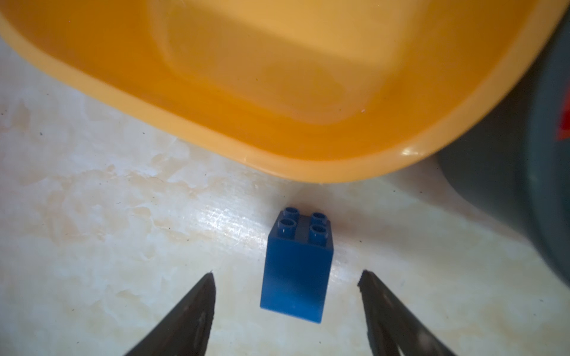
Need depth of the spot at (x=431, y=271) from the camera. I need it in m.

About 0.117 m

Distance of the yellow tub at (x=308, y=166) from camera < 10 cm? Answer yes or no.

Yes

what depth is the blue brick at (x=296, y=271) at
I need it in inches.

About 3.8 in

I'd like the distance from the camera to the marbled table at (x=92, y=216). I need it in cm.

About 14.9 cm

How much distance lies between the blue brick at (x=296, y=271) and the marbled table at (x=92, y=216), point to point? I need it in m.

About 0.161 m

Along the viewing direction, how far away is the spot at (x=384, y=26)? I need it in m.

About 0.098 m

